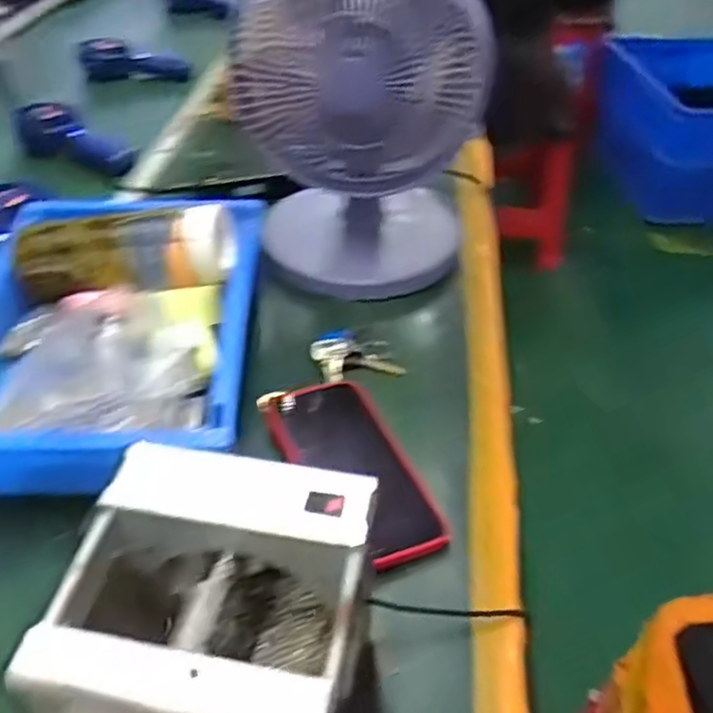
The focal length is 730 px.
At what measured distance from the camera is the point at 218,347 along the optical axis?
51.4 centimetres

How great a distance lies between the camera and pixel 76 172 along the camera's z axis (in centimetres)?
93.3

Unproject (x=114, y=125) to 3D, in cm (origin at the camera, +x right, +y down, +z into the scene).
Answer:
(-36.6, -34.9, 110.8)

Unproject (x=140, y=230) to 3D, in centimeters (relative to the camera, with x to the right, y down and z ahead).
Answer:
(-17.2, -10.0, 58.5)

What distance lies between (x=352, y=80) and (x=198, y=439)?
0.324 meters

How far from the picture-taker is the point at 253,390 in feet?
2.019

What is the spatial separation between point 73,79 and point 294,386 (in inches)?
30.81

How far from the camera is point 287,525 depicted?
1.084 ft

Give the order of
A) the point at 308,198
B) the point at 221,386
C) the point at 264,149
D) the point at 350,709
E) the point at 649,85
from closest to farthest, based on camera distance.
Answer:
the point at 350,709, the point at 221,386, the point at 264,149, the point at 308,198, the point at 649,85

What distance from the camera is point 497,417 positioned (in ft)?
1.892

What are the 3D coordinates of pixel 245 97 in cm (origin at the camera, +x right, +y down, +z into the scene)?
(-9.4, -21.9, 62.0)

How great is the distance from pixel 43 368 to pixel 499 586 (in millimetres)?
363

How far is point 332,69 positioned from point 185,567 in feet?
1.344

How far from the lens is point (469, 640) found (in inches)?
17.57

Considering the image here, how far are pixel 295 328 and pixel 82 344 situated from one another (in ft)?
0.595

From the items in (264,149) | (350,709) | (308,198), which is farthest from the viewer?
(308,198)

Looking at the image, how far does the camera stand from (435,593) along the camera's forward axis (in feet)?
1.560

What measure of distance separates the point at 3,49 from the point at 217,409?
102.7cm

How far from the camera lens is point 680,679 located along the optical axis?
1.982 ft

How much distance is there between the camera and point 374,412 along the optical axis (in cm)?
56.5

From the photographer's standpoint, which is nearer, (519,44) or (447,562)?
(447,562)

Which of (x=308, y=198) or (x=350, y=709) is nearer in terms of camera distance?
(x=350, y=709)

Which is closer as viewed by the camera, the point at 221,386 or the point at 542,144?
the point at 221,386
